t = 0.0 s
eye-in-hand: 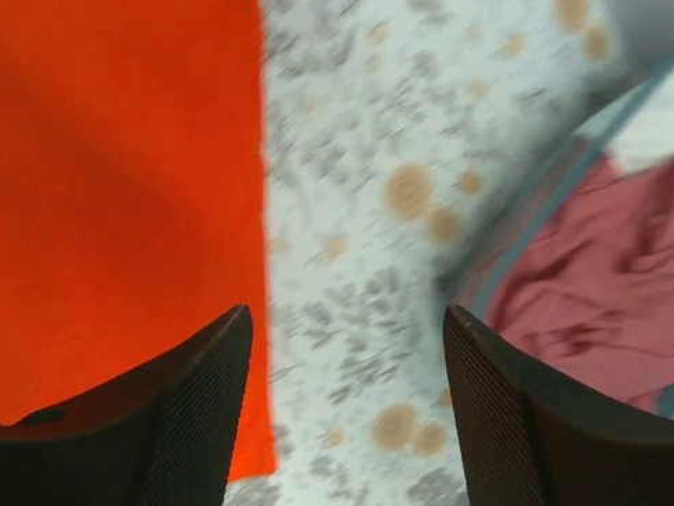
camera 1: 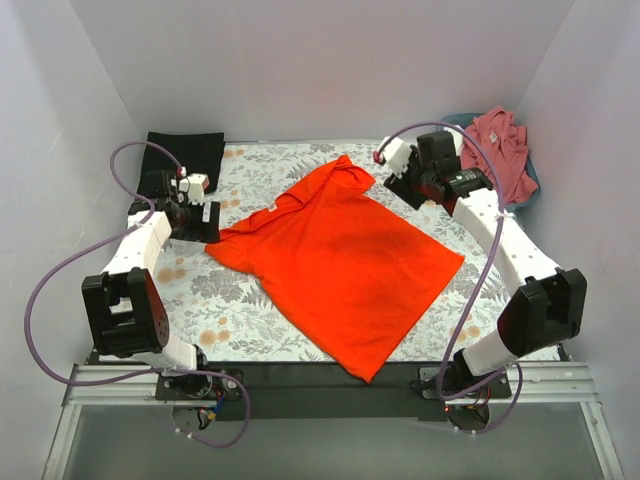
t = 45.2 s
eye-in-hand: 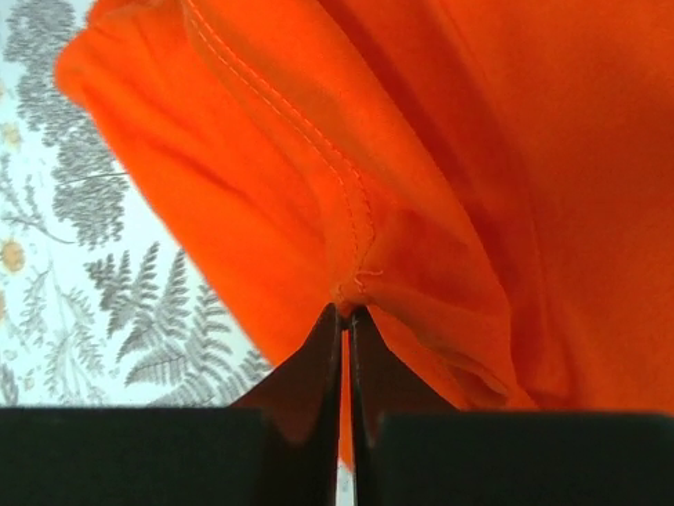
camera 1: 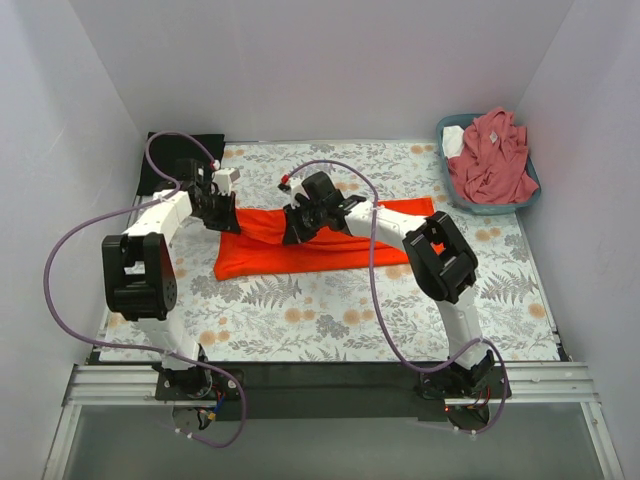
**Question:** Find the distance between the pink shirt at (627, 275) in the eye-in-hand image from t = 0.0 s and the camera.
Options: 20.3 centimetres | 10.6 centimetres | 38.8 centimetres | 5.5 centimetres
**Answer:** 38.8 centimetres

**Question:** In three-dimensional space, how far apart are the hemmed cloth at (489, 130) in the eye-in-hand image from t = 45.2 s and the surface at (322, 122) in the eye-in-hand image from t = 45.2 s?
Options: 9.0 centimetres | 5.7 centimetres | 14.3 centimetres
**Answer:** 5.7 centimetres

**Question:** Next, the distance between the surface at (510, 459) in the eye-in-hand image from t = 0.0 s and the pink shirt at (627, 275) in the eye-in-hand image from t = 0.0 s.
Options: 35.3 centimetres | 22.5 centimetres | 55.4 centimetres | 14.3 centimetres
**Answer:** 35.3 centimetres

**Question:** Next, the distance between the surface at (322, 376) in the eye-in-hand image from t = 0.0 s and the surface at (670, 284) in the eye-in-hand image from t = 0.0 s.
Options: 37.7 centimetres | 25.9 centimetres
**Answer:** 25.9 centimetres

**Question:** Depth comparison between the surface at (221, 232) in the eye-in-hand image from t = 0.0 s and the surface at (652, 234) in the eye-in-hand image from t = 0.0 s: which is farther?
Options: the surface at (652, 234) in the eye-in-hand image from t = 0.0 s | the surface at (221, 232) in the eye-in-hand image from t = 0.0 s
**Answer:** the surface at (652, 234) in the eye-in-hand image from t = 0.0 s

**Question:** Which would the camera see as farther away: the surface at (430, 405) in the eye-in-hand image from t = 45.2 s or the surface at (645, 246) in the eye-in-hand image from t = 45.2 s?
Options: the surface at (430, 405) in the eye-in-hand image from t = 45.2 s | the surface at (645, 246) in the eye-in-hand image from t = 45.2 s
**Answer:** the surface at (645, 246) in the eye-in-hand image from t = 45.2 s

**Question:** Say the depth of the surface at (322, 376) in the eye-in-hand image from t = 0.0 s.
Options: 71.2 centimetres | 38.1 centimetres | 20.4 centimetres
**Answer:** 38.1 centimetres

